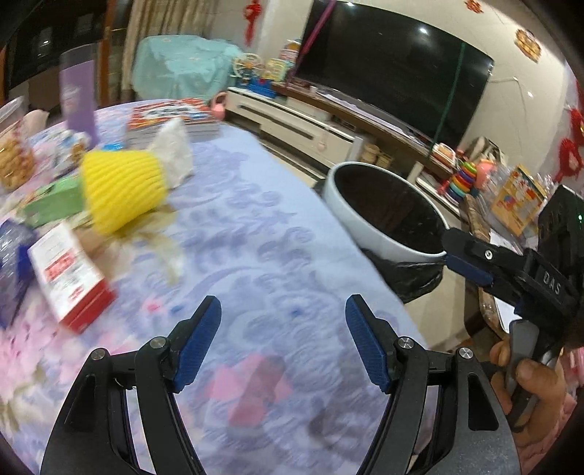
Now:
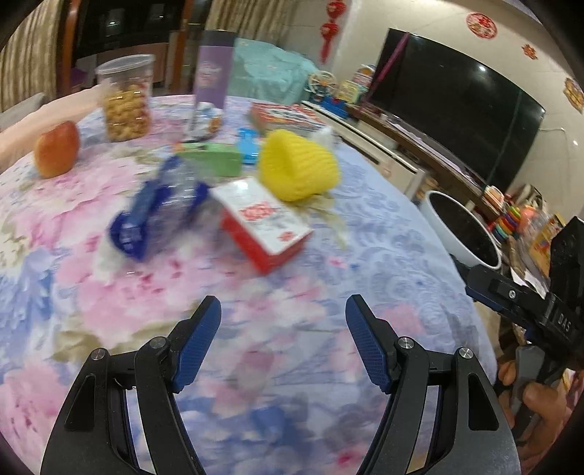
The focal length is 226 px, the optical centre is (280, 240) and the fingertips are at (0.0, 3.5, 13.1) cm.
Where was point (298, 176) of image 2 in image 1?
[94, 207]
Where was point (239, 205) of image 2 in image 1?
[47, 262]
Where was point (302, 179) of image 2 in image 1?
[100, 210]
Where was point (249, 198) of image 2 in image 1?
[57, 250]
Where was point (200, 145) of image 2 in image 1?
[49, 186]
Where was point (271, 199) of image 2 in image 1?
[74, 245]
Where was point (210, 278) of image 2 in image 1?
[44, 339]
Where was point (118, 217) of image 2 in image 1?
out of view
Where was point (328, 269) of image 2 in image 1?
[142, 319]
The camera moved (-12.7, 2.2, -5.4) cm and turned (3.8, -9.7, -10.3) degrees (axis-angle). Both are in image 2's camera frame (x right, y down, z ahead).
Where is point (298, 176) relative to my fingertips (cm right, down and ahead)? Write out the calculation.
Match in image 1: (94, 207)
Lens distortion: too large to triangulate
Depth by eye ≈ 20.2 cm
Right of the camera ≈ 1.6 cm
Down from the camera ≈ -5.9 cm
Offset = (right, down, depth) − fingertips = (1.6, -5.9, 20.2) − (0.0, 3.5, 13.1) = (1.6, -9.4, 7.1) cm
Is that point where the fingertips would close? no
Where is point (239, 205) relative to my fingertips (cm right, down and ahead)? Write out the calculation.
Match in image 1: (47, 262)
Lens distortion: too large to triangulate
Depth by eye ≈ 18.2 cm
Right of the camera = (x − centre x) × depth / focal length = (239 − 280) × 18.2 / 226 = -3.3 cm
Down from the camera = (y − centre y) × depth / focal length = (205 − 240) × 18.2 / 226 = -2.8 cm
Offset = (right, down, depth) − fingertips = (-3.3, -2.8, 18.2) − (0.0, 3.5, 13.1) = (-3.3, -6.3, 5.1) cm
Is that point where the fingertips would close? no
